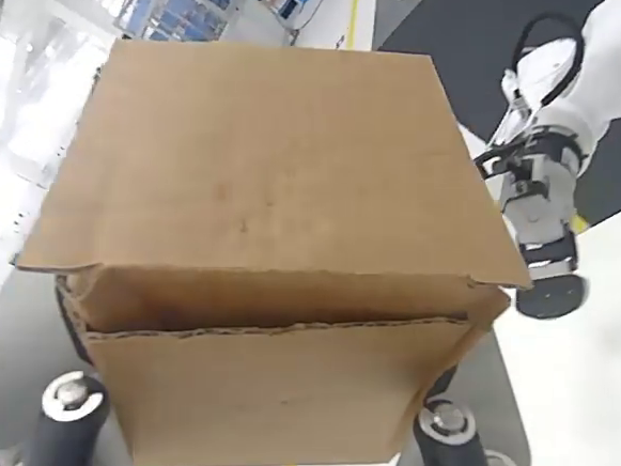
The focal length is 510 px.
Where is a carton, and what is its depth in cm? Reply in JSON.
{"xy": [259, 223], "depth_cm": 8.9}
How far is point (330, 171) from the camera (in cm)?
10.0
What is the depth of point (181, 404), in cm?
10.9
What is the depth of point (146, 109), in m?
0.11
